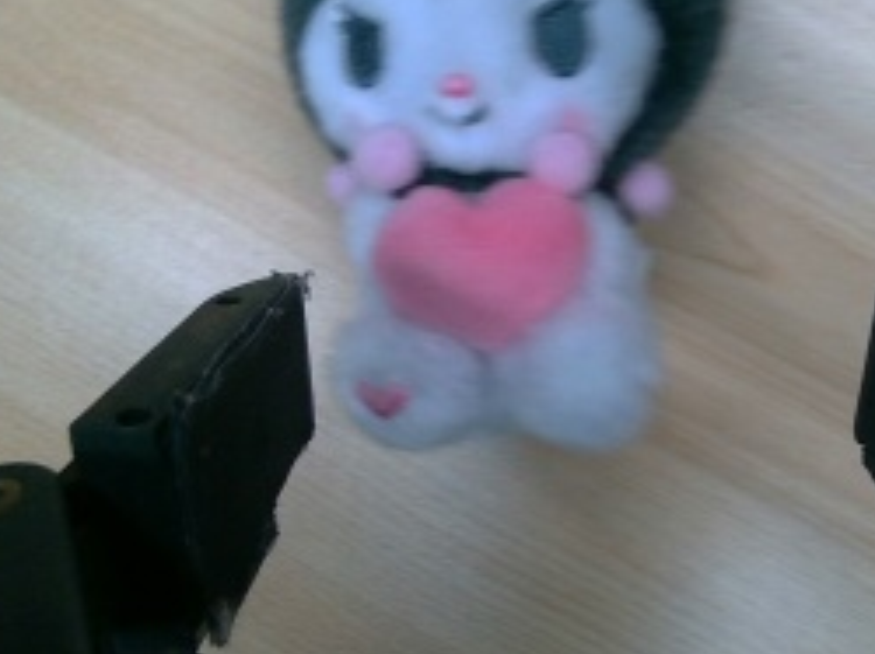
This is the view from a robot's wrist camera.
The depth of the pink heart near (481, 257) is 4.2 in.
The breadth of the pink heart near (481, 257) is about 1.1 in.
